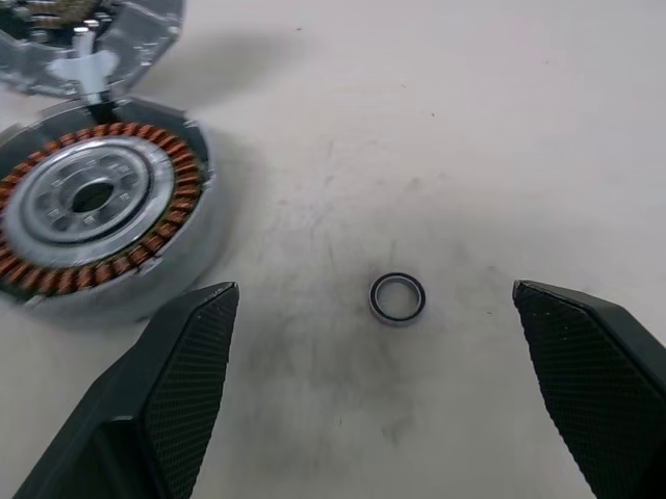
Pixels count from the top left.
Of point column 87, row 244 and point column 449, row 235, the one sitting further away is point column 449, row 235.
The direct distance between point column 95, row 340 and the washer at pixel column 395, row 297 works out to 4.0 in.
Compared with point column 633, row 389, point column 290, row 374 is farther from the lens by 2.5 in.
Measured from the camera, the washer at pixel column 395, row 297 is 5.6 in away.
The distance from point column 290, row 374 to point column 633, row 389 is 3.5 in.
